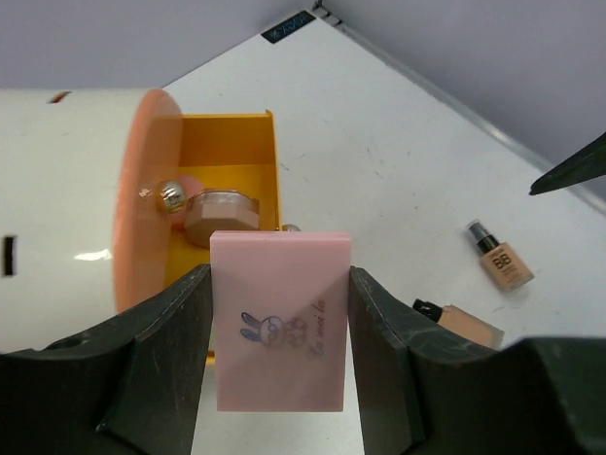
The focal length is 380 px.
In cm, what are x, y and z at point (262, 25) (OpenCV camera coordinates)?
(-7.0, -34.5, 65.3)

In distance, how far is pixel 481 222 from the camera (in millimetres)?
521

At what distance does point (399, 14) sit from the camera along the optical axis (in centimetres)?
64.5

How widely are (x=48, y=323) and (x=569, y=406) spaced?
0.796 ft

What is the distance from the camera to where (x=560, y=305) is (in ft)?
1.562

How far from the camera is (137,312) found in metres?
0.095

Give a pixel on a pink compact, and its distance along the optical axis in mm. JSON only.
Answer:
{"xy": [278, 369], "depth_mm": 146}

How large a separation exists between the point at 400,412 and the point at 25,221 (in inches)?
8.43

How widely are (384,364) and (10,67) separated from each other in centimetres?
50.8

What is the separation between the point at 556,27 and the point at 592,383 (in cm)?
62.8

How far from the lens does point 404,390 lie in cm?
7.0

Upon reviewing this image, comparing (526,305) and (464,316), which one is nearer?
(464,316)

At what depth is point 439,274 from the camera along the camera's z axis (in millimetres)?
480

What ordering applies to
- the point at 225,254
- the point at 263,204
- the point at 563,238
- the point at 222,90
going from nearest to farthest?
the point at 225,254 < the point at 263,204 < the point at 563,238 < the point at 222,90

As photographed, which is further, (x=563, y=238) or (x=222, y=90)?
(x=222, y=90)

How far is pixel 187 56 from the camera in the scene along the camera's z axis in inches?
22.74

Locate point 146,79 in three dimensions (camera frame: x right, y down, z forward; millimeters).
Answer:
(-227, -215, 548)

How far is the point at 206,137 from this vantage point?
36.4cm
